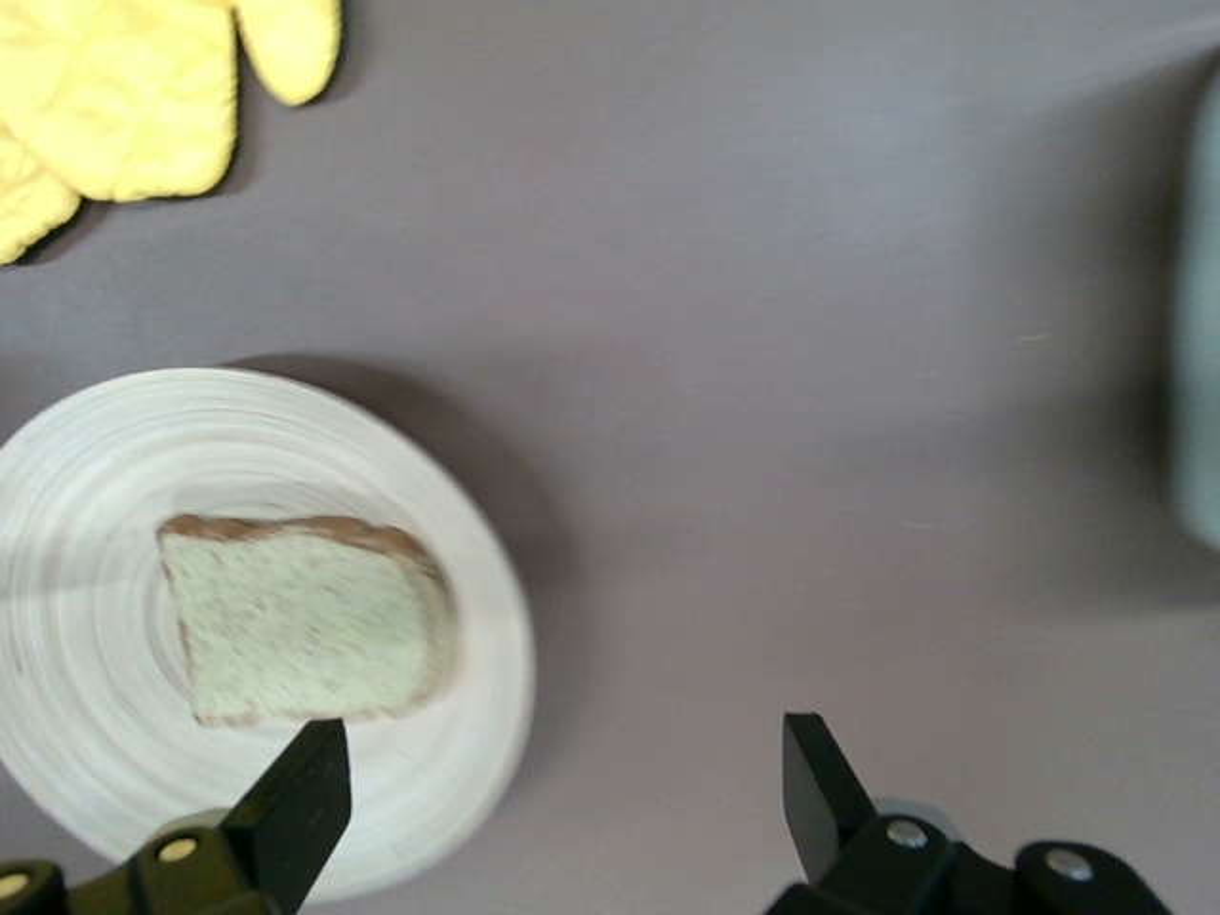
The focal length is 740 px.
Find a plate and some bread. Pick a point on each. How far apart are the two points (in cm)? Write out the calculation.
Plate: at (103, 742), depth ≈ 40.4 cm
Bread: at (315, 618), depth ≈ 37.9 cm
Gap across the image ≈ 14.8 cm
Depth gap = 40.4 - 37.9 = 2.5 cm
Total distance = √(gap across the image² + depth gap²) = √(14.8² + 2.5²) = 15.0 cm
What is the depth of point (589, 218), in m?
0.354
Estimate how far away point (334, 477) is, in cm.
36.6
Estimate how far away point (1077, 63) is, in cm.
33.3
